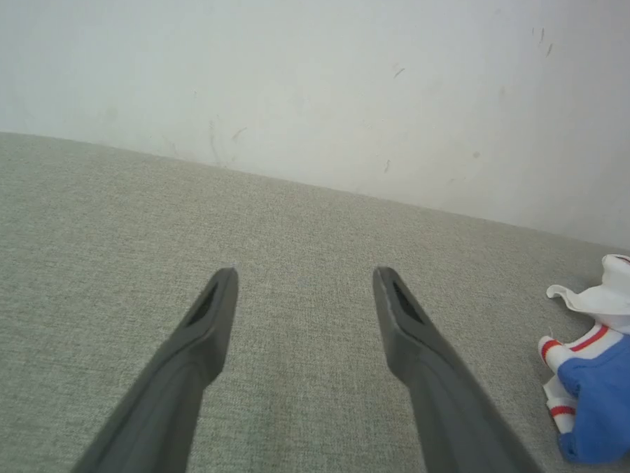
**Question:** how far away is the point at (625, 28) from the camera in this shot
A) 25.4 cm
B) 40.7 cm
C) 65.3 cm
**Answer:** B

**Question:** How far back from the lens is the point at (625, 432)?
A) 15.3 cm
B) 22.3 cm
**Answer:** A

**Question:** Straight-line distance, the point at (316, 64) to the point at (506, 64)?
A) 13.2 cm
B) 7.1 cm
C) 45.7 cm
D) 24.6 cm
**Answer:** D

**Question:** Measure the straight-line distance from the point at (622, 387) to the point at (625, 28).
A) 31.9 cm
B) 47.3 cm
**Answer:** B

**Question:** how much farther is the point at (316, 64) compared to the point at (624, 327)
A) 21.5 cm
B) 33.5 cm
**Answer:** A

**Question:** How far apart are the point at (624, 327) and the point at (346, 79) in real space, point to point?
A) 20.8 cm
B) 38.8 cm
C) 72.4 cm
**Answer:** B

**Question:** Compare the point at (622, 387) with the point at (506, 64): which one is closer to the camera?
A) the point at (506, 64)
B) the point at (622, 387)
**Answer:** B

**Question:** How much distance separates the camera from the point at (346, 79)?
A) 85.8 cm
B) 45.2 cm
**Answer:** B

